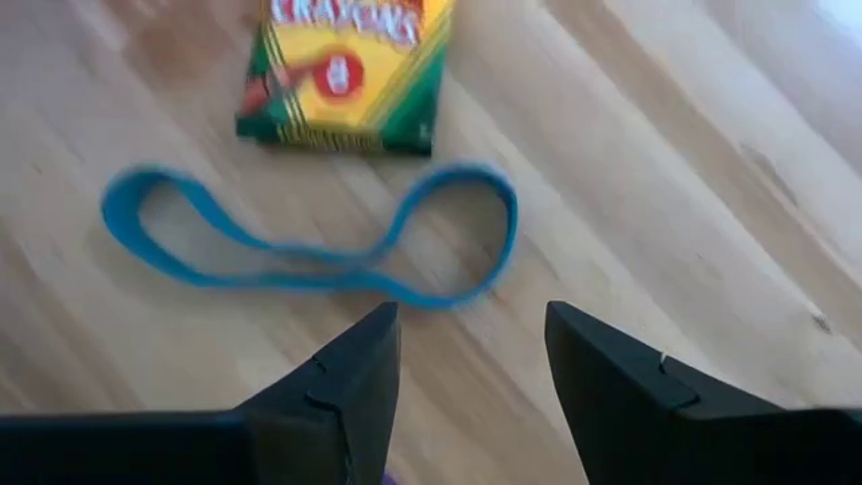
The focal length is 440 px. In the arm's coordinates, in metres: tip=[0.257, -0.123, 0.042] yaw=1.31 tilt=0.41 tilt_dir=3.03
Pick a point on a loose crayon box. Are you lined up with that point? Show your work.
Loose crayon box: pixel (352, 68)
Where the gripper would land: (478, 301)
Gap right in the picture ≈ -0.041 m
Gap up in the picture ≈ 0.077 m
Picture right, in the arm's axes = (cos(yaw), sin(yaw)) = (cos(1.31), sin(1.31)) = (0.258, 0.966)
Picture up, in the arm's axes = (-sin(yaw), cos(yaw)) = (-0.966, 0.258)
Move = gap right * picture right + gap up * picture up = -0.041 * (0.258, 0.966) + 0.077 * (-0.966, 0.258) = (-0.085, -0.020) m
Target = tip + move = (0.257, -0.123) + (-0.085, -0.020) = (0.172, -0.143) m
Length of the move = sqrt((-0.085)^2 + (-0.020)^2) = 0.087 m
Lined up (within 0.02 m)? 0.087 >= 0.02, so no
